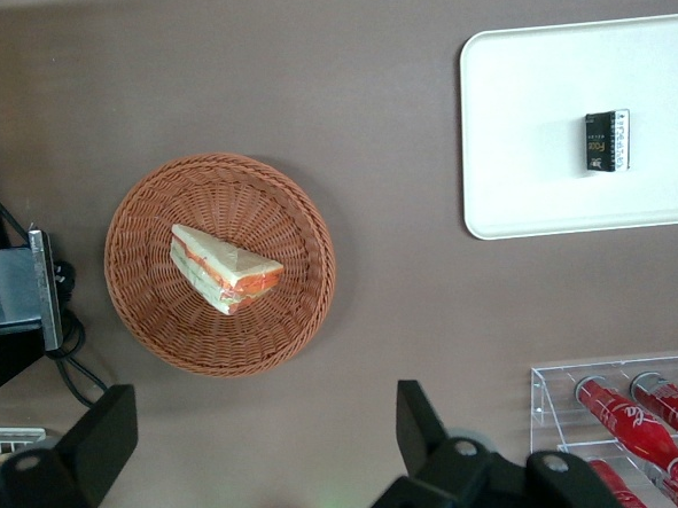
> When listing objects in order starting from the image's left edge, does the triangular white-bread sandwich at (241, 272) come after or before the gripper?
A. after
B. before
B. before
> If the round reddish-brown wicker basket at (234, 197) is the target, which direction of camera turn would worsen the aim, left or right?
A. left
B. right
B. right
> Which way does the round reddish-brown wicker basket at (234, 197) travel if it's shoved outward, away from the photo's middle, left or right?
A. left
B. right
A. left
